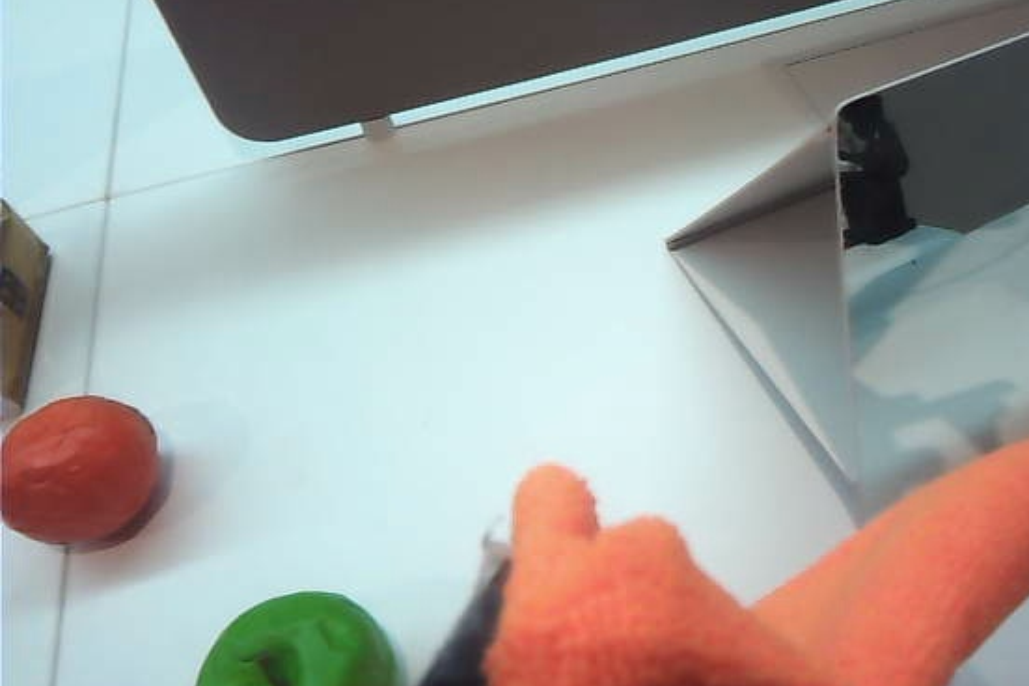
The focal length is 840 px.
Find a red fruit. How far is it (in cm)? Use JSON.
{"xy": [81, 461], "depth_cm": 41.1}
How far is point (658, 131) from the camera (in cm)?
64.1
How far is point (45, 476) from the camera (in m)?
0.404
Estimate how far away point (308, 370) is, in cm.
51.8
